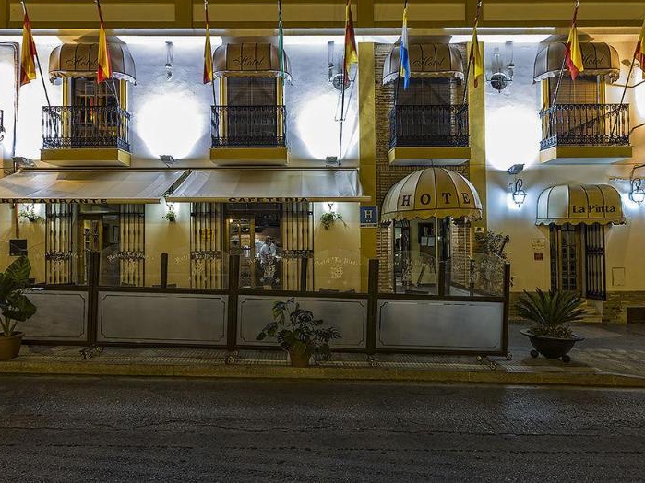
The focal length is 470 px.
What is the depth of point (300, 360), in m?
7.648
